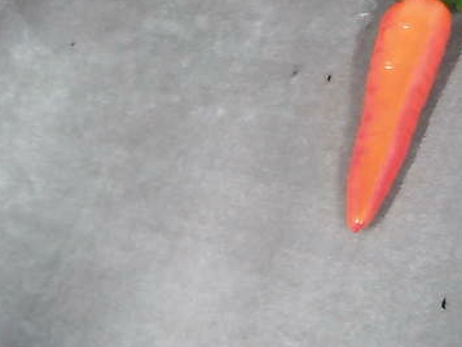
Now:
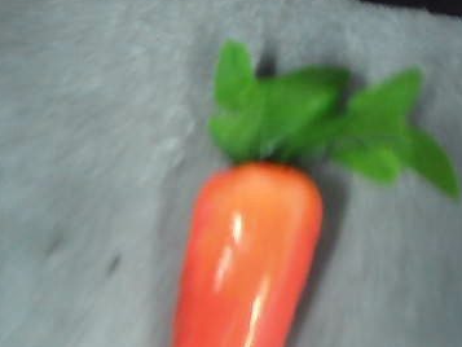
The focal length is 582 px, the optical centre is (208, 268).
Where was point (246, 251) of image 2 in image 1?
[408, 36]
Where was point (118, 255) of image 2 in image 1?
[330, 74]
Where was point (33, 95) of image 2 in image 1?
[284, 1]
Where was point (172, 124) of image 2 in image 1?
[364, 6]
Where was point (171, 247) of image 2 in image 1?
[361, 67]
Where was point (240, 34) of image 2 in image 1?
out of view
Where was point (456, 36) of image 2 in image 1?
out of view
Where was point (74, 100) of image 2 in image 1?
[307, 0]
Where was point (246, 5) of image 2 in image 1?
out of view
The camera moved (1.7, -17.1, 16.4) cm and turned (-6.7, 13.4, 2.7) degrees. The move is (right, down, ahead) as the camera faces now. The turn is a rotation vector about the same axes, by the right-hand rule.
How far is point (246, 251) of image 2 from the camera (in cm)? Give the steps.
Same point in image 1: (408, 36)
Lens distortion: small
Without the rotation = (408, 36) rotated by (6.7, -13.4, -2.7) degrees = (259, -39)
Shift in y = -39 - 251 = -290 px
Pixels from centre = -39 - 268 = -307 px
Depth = (focal length * move down - pixels from centre * move ahead) / shift = (582 * (-17.1) - (-307) * 16.4) / (-290) = (-9952.2 - (-5034.8)) / (-290) = -4917.4 / (-290) = 17.0 cm
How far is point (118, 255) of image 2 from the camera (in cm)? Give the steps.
Same point in image 1: (330, 74)
Lens distortion: small
Without the rotation = (330, 74) rotated by (6.7, -13.4, -2.7) degrees = (183, -3)
Shift in y = -3 - 255 = -258 px
Pixels from centre = -3 - 268 = -271 px
Depth = (focal length * move down - pixels from centre * move ahead) / shift = (582 * (-17.1) - (-271) * 16.4) / (-258) = (-9952.2 - (-4444.4)) / (-258) = -5507.8 / (-258) = 21.3 cm
